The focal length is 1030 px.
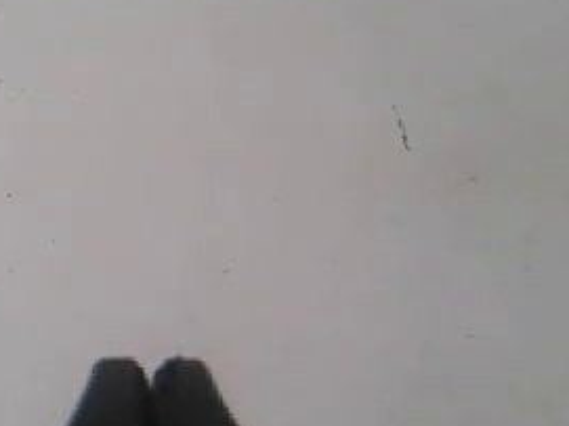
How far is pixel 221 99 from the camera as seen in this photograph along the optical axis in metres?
0.533

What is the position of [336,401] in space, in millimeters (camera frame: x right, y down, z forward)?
(17, 64, 362)

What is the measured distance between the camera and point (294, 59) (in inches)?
22.35

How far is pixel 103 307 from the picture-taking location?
396 millimetres

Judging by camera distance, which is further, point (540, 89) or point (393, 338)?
point (540, 89)

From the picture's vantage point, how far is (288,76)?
1.812 feet

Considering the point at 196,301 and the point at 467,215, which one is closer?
the point at 196,301

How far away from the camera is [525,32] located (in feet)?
1.952

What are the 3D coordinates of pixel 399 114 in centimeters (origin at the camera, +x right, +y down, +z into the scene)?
(5.6, -4.9, 52.2)

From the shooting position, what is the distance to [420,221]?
1.476 ft

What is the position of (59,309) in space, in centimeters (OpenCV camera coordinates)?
(-8.6, 3.8, 39.4)

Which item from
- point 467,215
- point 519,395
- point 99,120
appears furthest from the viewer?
point 99,120

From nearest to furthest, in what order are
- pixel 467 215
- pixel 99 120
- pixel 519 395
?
pixel 519 395 < pixel 467 215 < pixel 99 120

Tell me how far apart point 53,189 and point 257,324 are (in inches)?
5.07

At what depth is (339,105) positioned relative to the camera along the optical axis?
1.734ft

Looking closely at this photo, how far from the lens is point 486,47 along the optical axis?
581 millimetres

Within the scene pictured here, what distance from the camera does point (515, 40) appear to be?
0.588 metres

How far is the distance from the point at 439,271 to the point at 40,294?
0.517 feet

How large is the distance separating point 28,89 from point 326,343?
9.62 inches

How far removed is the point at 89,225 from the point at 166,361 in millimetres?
97

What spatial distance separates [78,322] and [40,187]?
0.317 ft

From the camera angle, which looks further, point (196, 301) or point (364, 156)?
point (364, 156)

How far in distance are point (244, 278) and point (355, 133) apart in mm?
122
